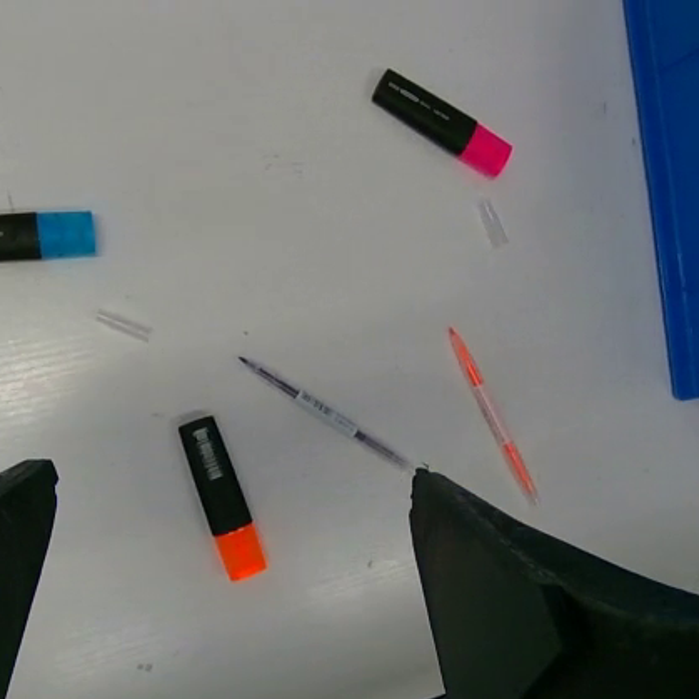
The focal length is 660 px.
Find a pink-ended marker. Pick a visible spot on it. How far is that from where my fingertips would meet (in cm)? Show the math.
Where the fingertips would meet: at (228, 479), depth ≈ 14.9 cm
Pink-ended marker: at (439, 120), depth ≈ 44.3 cm
Ahead = object depth - fingertip depth = 44.3 - 14.9 = 29.4 cm
Right of the fingertips ≈ 13.1 cm
Down from the fingertips ≈ -21.1 cm
Total distance = sqrt(ahead^2 + right^2 + down^2) = sqrt(29.4^2 + 13.1^2 + (-21.1)^2) = 38.5 cm
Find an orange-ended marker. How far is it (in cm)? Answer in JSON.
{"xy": [506, 442], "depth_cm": 47.4}
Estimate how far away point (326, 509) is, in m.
0.443
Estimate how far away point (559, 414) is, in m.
0.488
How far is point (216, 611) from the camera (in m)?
0.426
